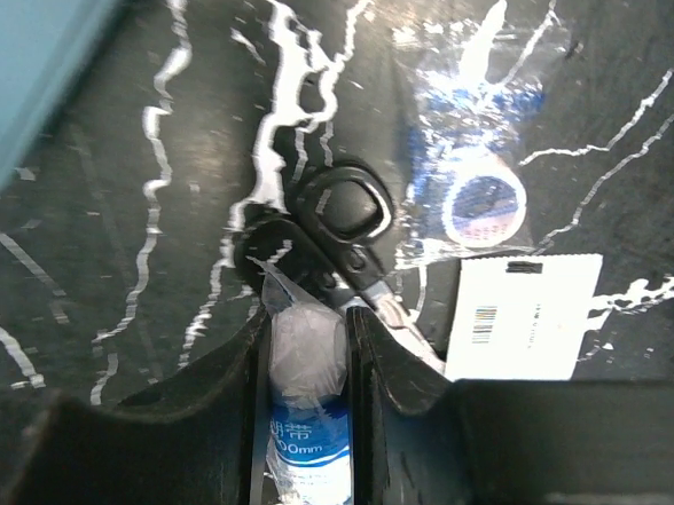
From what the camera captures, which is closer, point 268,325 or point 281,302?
point 268,325

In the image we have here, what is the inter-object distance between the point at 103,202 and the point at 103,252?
0.065 ft

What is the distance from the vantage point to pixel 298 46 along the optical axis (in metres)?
0.137

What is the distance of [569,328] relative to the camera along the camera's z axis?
19.2 centimetres

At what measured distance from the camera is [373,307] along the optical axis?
0.182 meters

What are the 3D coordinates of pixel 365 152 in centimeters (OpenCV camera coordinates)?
(0.9, -3.4, 15.3)

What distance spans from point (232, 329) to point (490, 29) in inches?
5.56

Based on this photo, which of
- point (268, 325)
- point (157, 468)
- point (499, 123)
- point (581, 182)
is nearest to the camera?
point (157, 468)

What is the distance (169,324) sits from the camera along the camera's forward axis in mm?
180

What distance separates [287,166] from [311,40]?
1.57 inches

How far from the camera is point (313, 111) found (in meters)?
0.146

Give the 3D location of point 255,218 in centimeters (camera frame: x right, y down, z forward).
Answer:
(-2.9, -1.2, 16.1)

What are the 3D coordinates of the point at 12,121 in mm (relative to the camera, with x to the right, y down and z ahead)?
(-100, -40, 138)

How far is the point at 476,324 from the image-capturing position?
186 millimetres

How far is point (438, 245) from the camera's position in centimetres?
17.2

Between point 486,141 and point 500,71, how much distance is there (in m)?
0.024

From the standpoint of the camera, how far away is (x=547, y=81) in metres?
0.147

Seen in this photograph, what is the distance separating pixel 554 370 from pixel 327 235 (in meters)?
0.122

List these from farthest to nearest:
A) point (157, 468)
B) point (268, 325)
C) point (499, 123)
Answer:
point (499, 123), point (268, 325), point (157, 468)

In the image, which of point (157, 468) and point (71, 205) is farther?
point (71, 205)

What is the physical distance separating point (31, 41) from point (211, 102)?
0.051 m

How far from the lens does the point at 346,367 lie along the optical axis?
129 millimetres

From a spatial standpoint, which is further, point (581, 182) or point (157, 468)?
point (581, 182)
